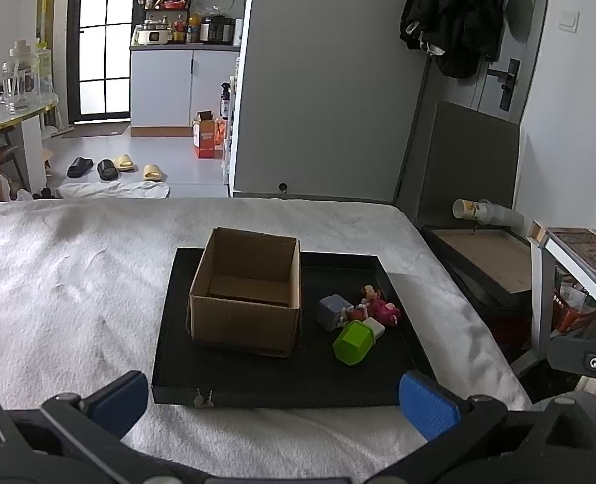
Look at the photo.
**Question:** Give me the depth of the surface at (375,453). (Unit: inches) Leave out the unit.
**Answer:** 17.3

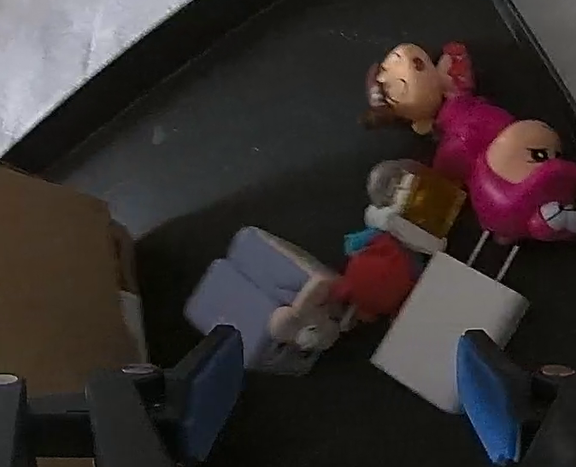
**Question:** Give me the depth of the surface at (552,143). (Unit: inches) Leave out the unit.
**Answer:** 7.6

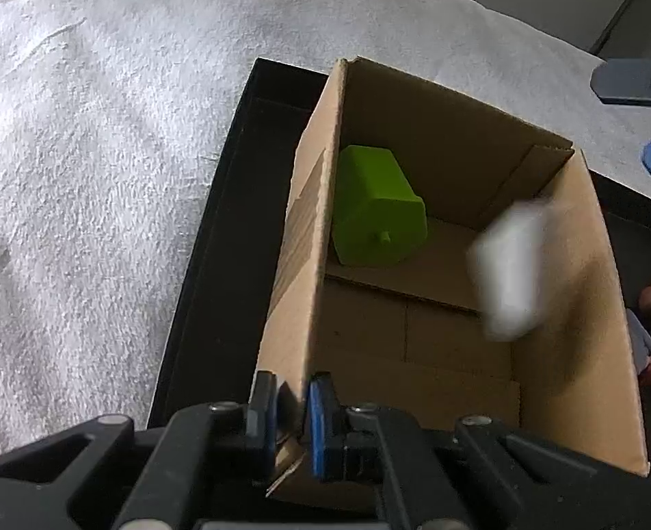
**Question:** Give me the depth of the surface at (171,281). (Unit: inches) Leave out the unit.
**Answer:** 10.2

